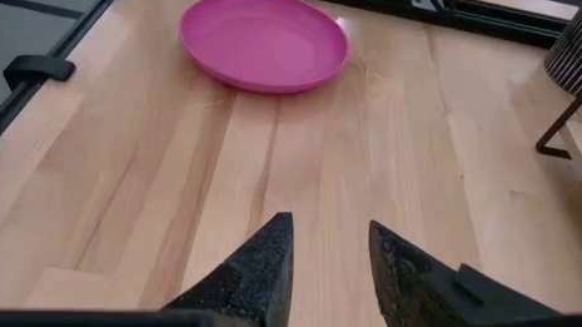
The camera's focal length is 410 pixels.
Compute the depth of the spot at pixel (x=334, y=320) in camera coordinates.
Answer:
28.3 centimeters
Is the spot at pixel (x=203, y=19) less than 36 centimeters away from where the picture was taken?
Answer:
no
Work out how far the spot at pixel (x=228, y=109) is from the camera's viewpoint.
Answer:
40.2 centimeters
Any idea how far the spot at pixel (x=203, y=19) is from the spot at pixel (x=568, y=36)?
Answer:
46.1 centimeters
